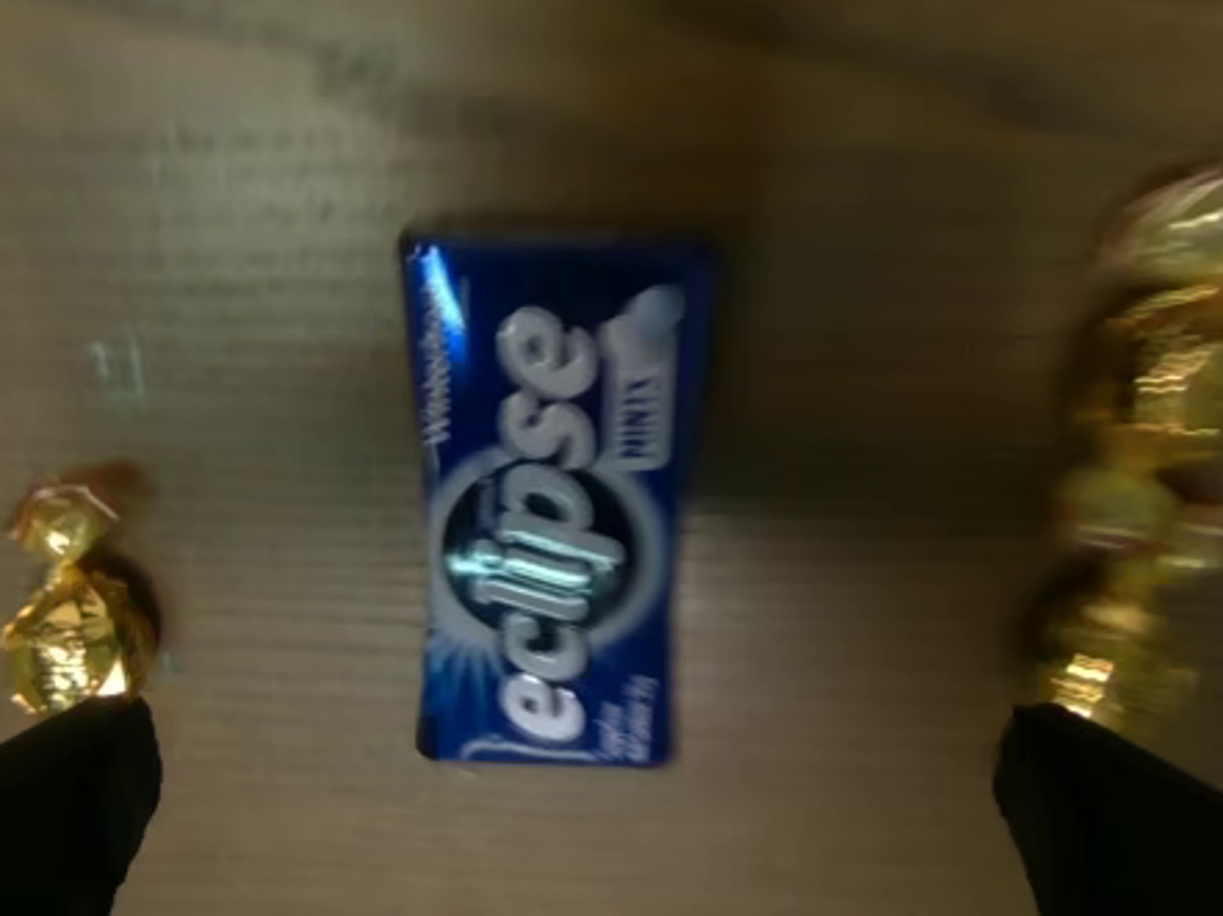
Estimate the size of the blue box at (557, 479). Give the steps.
Real size: about 6.9 cm
Edges: (557, 236), (557, 762)
Size in the image = 762 - 236 = 526 px
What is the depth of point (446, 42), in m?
0.122
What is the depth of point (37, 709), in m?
0.139
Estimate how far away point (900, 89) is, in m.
0.123
